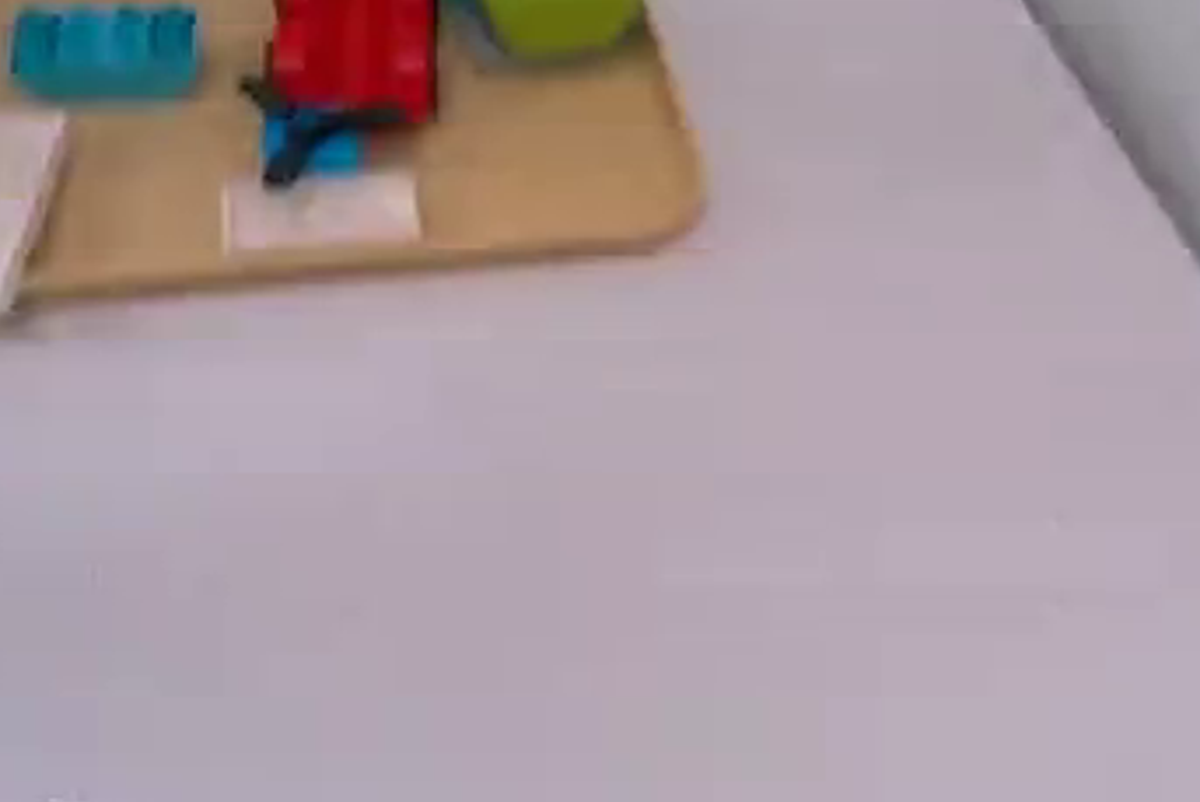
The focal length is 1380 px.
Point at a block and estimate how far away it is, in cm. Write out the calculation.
Pixel: (89, 54)
Opposite edges: (12, 52), (201, 52)
Size in pixels = 201 - 12 = 189 px
Physical size ~ 6.5 cm
Distance from the camera = focal length * physical size / size in pixels = 1380 * 6.5 / 189 = 47.5 cm
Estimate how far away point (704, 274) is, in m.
0.495
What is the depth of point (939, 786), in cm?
37.9
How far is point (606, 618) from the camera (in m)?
0.398
